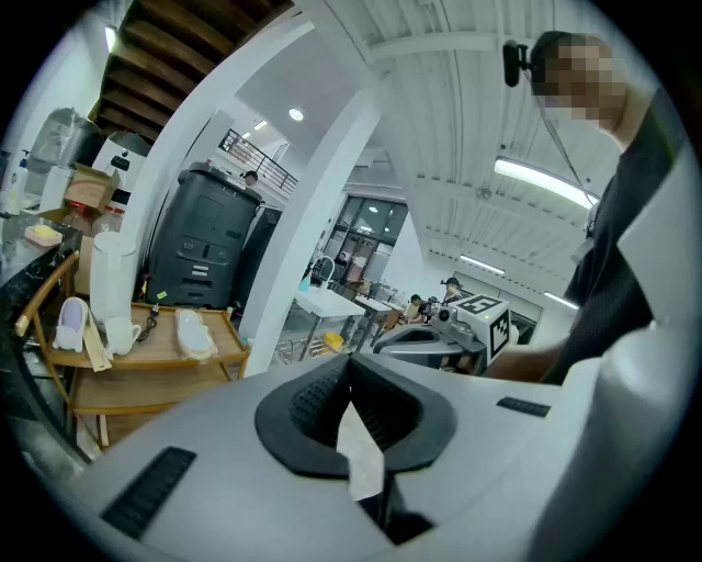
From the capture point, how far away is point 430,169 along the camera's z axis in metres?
2.02

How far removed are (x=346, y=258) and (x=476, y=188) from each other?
520.2 cm

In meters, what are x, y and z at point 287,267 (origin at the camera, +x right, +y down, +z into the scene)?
(-0.390, -0.056, 1.016)

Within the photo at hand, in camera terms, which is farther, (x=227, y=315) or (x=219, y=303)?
(x=219, y=303)

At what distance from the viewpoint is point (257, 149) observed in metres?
4.46

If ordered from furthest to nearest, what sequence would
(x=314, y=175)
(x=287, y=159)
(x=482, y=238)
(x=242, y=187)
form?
1. (x=287, y=159)
2. (x=482, y=238)
3. (x=314, y=175)
4. (x=242, y=187)

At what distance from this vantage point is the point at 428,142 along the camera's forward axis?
5.165 feet

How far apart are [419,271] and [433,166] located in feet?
13.11

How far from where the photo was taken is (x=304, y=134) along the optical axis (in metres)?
4.41

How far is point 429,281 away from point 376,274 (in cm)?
195.7

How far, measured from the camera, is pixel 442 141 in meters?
1.46

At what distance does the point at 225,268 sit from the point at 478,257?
5231mm

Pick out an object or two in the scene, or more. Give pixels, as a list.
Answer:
- black grooved strip (155,491)

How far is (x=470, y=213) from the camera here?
2510 mm

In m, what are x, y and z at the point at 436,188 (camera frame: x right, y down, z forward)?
(1.393, -1.411, 2.296)

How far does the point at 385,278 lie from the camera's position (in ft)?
19.41

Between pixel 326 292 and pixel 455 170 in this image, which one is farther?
pixel 455 170

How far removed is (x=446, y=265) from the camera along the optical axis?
5.13 metres
